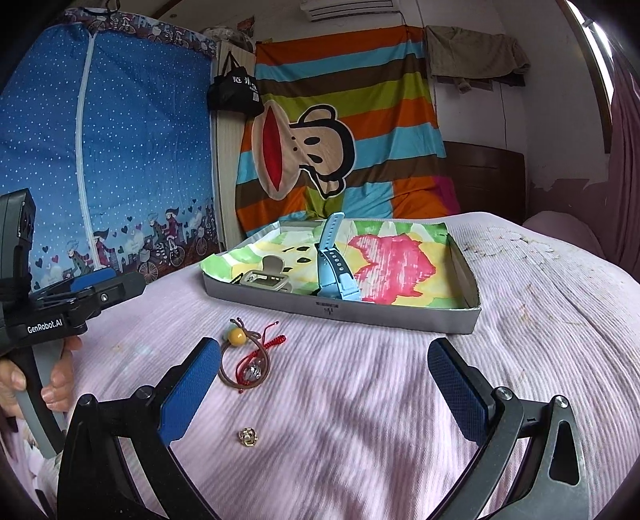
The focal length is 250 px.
Q: how far is it the surface at (223, 367) to the surface at (265, 413)
A: Around 6.4 centimeters, point to point.
Q: Say the depth of the surface at (309, 173).
A: It's about 136.6 centimeters away.
Q: Is the gap between the camera and the surface at (265, 413) smaller than 10 centimeters? Return a boolean.
A: False
Q: What's the distance from my viewpoint to the surface at (205, 382)?
A: 8.6 centimeters or so.
Q: What's the camera depth reading for the surface at (223, 129)?
A: Roughly 120.6 centimeters.
